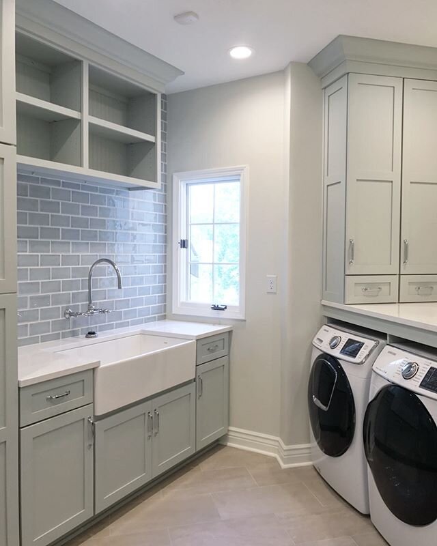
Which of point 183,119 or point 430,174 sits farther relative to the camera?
point 183,119

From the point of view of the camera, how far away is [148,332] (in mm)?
3125

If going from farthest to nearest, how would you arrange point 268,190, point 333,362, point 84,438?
point 268,190, point 333,362, point 84,438

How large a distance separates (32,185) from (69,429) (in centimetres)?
131

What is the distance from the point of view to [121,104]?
3074 millimetres

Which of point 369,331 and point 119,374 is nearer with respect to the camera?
point 119,374

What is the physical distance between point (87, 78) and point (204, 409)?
7.06 feet

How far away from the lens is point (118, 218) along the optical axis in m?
3.12

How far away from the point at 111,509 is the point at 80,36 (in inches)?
99.2

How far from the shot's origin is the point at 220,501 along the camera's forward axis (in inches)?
103

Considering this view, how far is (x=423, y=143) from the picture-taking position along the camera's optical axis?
2.81m

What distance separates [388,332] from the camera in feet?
7.61

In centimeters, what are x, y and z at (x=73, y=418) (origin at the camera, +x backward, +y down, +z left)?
(-210, 67, 67)

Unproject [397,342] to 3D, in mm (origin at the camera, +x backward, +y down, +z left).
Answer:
(-2340, 359, -917)

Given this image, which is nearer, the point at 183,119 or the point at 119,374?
the point at 119,374

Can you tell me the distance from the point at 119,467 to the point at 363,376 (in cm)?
136

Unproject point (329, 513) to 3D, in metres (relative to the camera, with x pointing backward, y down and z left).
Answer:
(-2.47, 1.31, -0.60)

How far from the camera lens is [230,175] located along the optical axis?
332 cm

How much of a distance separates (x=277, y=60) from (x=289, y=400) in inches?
87.0

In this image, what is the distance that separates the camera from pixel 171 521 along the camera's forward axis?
2.39 metres

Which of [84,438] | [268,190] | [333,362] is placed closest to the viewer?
[84,438]

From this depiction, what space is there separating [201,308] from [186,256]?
17.0 inches

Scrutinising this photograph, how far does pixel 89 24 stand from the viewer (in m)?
2.40
